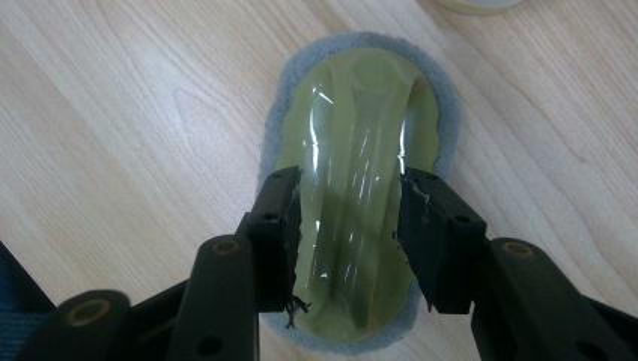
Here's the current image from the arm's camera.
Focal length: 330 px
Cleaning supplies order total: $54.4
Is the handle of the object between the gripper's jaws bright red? No, it's olive green.
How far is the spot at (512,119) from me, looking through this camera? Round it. In camera coordinates, the spot at (512,119) has a depth of 15 centimeters.
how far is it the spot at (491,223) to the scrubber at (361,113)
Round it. The estimated distance from the scrubber at (361,113) to the spot at (491,223) is 10 centimeters.
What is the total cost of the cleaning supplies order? $54.4
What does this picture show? A black gripper is positioned around a scrubbing brush or sponge with a glossy green handle and a grey-blue pad, lying on a light wood-grain surface.
